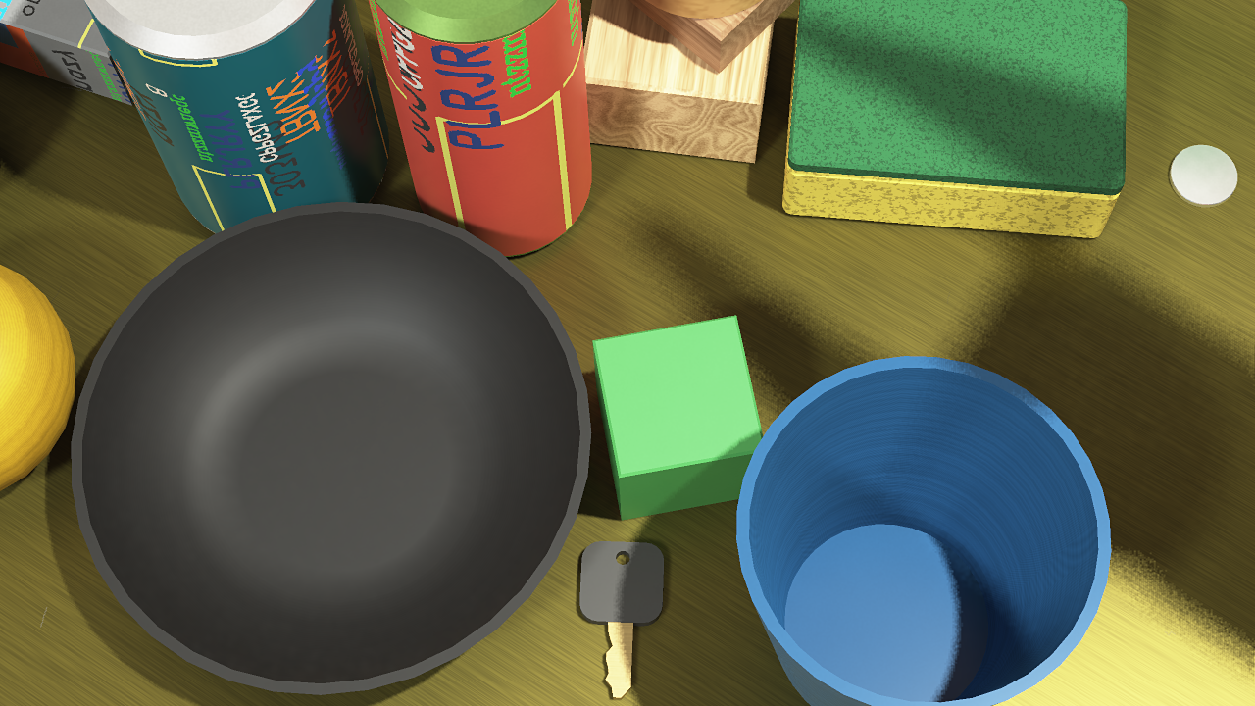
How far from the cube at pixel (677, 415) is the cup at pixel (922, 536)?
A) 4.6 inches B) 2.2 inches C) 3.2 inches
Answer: C
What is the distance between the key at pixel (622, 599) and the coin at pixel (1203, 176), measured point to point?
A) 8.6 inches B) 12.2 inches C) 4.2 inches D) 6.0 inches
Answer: A
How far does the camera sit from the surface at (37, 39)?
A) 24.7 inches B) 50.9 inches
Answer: A
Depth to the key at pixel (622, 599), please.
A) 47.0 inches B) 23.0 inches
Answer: B
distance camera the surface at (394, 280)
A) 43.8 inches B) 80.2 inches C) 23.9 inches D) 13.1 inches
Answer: C
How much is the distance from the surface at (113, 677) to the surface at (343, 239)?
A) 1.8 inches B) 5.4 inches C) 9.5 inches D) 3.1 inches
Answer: B
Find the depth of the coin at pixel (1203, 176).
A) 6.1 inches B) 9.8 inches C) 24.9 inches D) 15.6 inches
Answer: C
